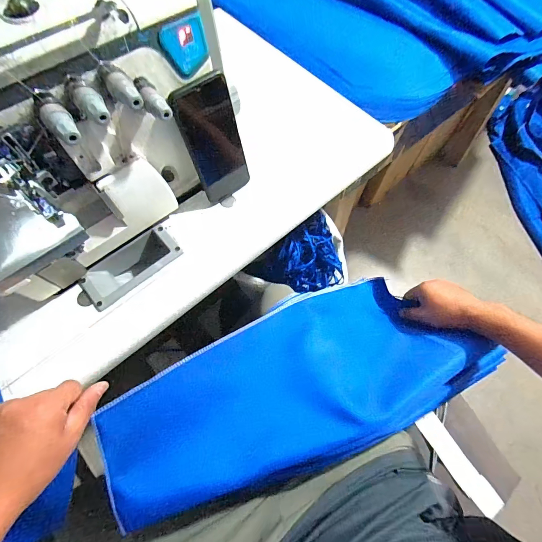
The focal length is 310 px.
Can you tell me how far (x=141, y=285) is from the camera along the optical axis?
43.1 centimetres

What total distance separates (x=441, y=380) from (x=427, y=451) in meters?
0.19

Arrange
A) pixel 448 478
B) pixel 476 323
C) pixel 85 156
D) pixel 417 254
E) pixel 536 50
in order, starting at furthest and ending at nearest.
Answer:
1. pixel 417 254
2. pixel 536 50
3. pixel 448 478
4. pixel 476 323
5. pixel 85 156

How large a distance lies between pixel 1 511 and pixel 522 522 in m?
1.28

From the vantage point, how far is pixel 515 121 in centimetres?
136.5

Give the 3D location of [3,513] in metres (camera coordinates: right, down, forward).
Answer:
(-0.232, 0.210, 0.267)

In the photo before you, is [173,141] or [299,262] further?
[299,262]

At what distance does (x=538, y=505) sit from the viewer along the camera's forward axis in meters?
0.91

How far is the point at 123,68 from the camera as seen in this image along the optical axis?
0.30 meters

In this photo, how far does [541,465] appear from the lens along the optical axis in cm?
93.3

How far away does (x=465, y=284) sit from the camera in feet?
3.93

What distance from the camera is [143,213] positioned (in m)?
0.41

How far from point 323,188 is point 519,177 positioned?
4.185 ft

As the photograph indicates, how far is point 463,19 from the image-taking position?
607 mm

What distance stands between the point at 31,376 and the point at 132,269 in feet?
0.61

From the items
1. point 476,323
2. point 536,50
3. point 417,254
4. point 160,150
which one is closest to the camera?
point 160,150

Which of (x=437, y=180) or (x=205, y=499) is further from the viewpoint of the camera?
(x=437, y=180)

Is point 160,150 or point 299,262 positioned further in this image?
point 299,262

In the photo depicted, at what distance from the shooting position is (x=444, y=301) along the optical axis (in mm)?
488

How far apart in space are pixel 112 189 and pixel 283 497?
47.2 centimetres

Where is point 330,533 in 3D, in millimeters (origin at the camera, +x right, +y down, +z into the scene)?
(73, 320, 375)

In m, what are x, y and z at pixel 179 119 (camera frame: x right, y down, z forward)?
(-0.109, -0.181, 0.367)

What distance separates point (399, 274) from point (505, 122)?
0.91m
